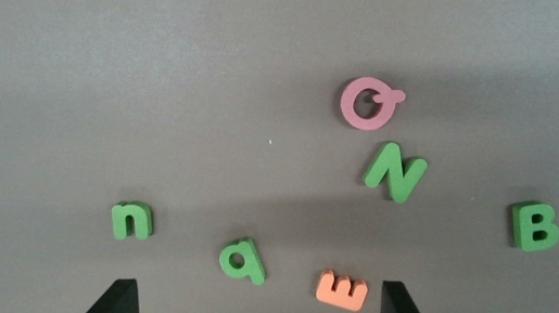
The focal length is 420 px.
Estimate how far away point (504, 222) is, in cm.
27.7
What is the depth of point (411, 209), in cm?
27.7
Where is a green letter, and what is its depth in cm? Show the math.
Pixel: (536, 233)
Edge pixels: (514, 228), (555, 224)
Apparent size = √((555 - 514)² + (228 - 224)²) = 41 px
Real size ≈ 2.5 cm
Depth = focal length × real size / apparent size = 420 × 2.5 / 41 = 25.6 cm
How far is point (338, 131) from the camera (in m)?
0.268
